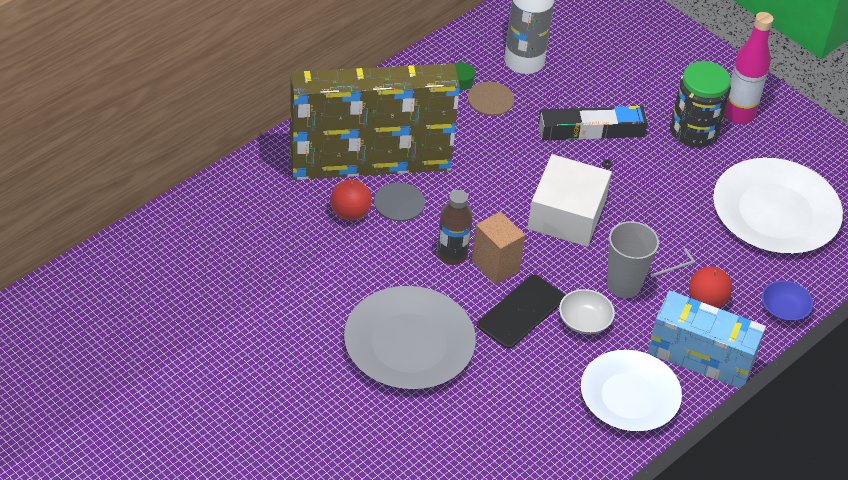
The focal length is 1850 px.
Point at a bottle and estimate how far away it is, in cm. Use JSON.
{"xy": [750, 73], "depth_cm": 326.7}
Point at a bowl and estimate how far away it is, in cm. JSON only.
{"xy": [787, 300], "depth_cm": 308.0}
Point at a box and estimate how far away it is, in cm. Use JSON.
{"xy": [705, 339], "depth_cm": 290.8}
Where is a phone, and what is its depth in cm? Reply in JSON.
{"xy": [520, 311], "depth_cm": 302.3}
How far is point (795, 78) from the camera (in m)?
4.729
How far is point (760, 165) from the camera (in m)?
3.270
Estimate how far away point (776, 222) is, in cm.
319.7
